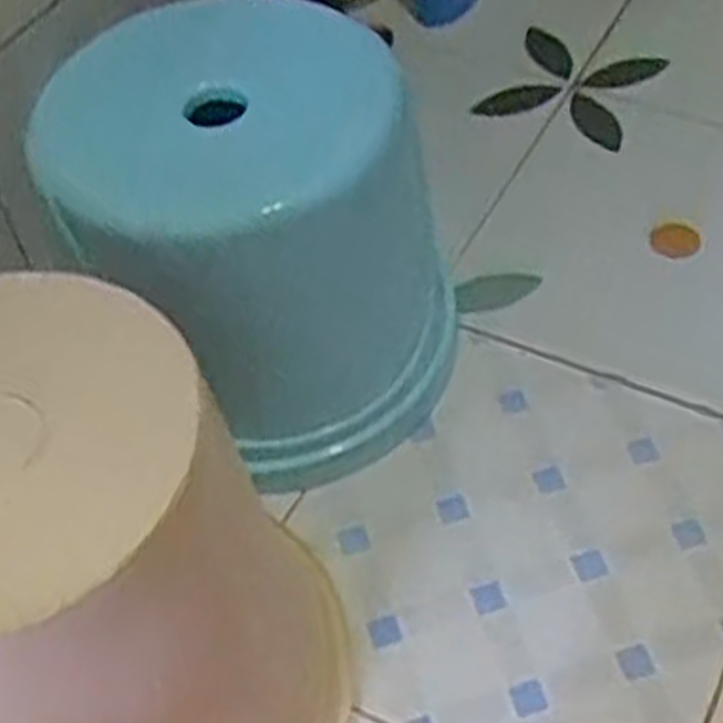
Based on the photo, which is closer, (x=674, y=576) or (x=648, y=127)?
(x=674, y=576)

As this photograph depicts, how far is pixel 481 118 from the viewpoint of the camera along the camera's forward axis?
1095mm

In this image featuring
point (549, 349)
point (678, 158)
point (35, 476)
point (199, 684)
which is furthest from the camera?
point (678, 158)

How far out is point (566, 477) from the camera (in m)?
0.818

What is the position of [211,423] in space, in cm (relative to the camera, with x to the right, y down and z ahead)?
(-7.2, 2.9, 56.7)

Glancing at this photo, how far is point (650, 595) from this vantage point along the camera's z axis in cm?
75.5

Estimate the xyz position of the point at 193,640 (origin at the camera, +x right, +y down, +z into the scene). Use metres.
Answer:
(-0.079, 0.133, 0.568)

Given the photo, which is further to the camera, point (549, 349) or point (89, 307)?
point (549, 349)

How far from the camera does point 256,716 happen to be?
64.2 cm

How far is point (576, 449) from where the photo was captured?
831mm

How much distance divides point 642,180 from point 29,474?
677 millimetres

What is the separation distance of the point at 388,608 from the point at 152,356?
285 millimetres

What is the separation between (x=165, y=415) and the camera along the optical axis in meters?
0.544

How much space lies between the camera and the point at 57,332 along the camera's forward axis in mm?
568

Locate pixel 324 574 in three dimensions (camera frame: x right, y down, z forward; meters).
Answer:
(-0.024, 0.140, 0.781)

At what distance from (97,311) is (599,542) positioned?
14.94 inches

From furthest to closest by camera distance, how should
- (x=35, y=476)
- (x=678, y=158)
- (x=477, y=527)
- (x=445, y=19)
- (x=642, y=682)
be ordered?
(x=445, y=19), (x=678, y=158), (x=477, y=527), (x=642, y=682), (x=35, y=476)

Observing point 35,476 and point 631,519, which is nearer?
point 35,476

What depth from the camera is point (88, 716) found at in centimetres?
53.2

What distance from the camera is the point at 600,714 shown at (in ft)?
2.324

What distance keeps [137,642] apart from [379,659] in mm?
254

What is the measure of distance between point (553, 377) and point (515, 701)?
252 mm

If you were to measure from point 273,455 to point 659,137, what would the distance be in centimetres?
46.8
